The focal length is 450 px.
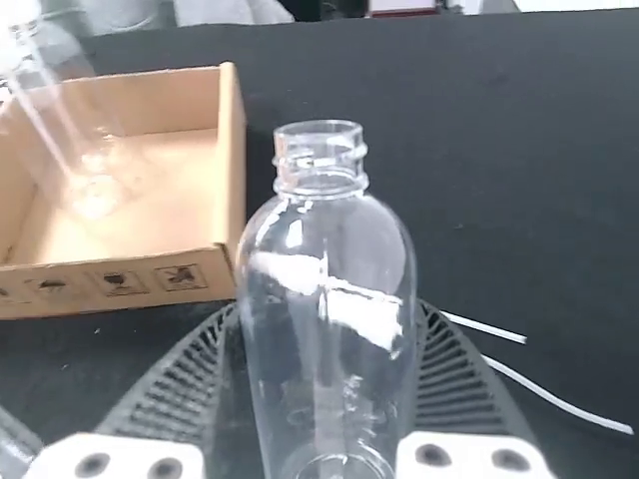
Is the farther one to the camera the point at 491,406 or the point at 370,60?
the point at 370,60

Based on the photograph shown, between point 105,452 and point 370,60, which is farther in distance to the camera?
point 370,60

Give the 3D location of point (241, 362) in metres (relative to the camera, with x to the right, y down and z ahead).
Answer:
(-0.022, 0.040, 0.140)

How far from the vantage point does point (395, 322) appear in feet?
0.433

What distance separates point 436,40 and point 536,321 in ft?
0.768

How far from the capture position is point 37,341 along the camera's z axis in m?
0.242

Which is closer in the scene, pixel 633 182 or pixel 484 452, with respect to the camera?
pixel 484 452

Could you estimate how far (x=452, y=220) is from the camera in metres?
0.265

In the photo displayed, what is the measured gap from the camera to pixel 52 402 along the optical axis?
223 mm

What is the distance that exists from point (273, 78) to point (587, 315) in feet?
0.850

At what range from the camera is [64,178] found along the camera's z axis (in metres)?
0.301

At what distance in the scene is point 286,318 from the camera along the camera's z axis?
0.418 feet

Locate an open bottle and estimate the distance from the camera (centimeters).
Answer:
[329, 299], 12.4 centimeters

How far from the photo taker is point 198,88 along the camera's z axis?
0.985 ft

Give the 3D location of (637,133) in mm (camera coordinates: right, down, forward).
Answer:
(207, -64, 290)

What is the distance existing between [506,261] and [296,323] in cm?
16.4

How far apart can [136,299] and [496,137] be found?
242mm

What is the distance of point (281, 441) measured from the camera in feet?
0.464
